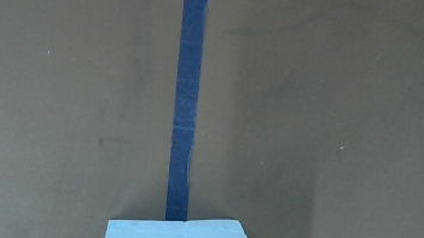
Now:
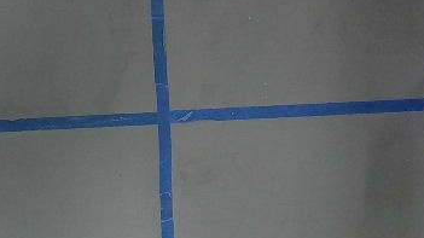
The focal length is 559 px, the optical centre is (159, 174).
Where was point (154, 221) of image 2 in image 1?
out of view
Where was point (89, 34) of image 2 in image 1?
[63, 140]
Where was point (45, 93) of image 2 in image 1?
out of view
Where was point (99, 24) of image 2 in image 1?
[81, 126]
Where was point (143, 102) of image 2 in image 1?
out of view
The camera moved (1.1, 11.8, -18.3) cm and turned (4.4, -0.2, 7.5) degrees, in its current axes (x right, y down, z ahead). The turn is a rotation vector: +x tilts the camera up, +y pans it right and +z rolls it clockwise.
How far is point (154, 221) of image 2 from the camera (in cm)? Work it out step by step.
In image 1: out of view, so can't triangulate
Estimated depth: about 45.9 cm
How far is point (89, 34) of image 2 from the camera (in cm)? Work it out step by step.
In image 1: (63, 140)
Lens distortion: small
Corrected for the turn = (63, 140) rotated by (-4.4, 0.2, -7.5) degrees = (64, 196)
Parallax in y = 196 - 34 = 162 px
Pixels from centre = 196 - 174 = 22 px
Depth = (focal length * move down - pixels from centre * move ahead) / parallax = (559 * 11.8 - 22 * (-18.3)) / 162 = (6596.2 - (-402.6)) / 162 = 6998.8 / 162 = 43.2 cm
